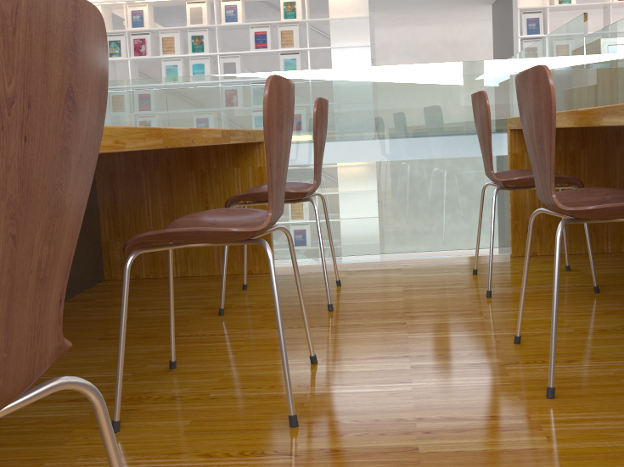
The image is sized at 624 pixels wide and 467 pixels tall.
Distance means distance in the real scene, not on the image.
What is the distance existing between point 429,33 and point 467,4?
213 centimetres

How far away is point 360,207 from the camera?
3292 mm

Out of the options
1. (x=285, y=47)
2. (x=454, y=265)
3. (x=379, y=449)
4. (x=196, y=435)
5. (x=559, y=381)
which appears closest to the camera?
(x=379, y=449)

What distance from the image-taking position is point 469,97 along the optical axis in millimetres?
3221

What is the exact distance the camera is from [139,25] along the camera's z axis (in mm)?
9103

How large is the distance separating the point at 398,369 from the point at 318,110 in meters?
0.96

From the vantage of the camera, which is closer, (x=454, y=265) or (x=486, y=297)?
(x=486, y=297)

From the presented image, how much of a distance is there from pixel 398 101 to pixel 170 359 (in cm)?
173

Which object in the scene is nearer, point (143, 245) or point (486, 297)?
point (143, 245)

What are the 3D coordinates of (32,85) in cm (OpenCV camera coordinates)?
(-19, -10, 54)

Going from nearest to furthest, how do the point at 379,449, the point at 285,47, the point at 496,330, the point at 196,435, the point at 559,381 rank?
the point at 379,449 → the point at 196,435 → the point at 559,381 → the point at 496,330 → the point at 285,47

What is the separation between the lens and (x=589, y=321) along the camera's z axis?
2124mm

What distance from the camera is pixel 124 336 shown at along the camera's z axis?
5.06 feet

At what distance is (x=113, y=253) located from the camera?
10.7ft

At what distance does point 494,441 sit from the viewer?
1.36m

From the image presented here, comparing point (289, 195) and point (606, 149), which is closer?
point (289, 195)

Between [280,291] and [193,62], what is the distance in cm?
684

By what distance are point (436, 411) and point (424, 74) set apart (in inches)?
262

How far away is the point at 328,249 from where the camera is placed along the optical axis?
332cm

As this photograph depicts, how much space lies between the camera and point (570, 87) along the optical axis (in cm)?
321

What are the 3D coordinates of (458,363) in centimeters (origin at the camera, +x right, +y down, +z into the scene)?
(36, 32, 183)

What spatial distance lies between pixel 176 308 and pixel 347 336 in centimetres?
76

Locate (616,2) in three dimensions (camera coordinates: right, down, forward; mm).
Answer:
(3518, -2678, 8479)
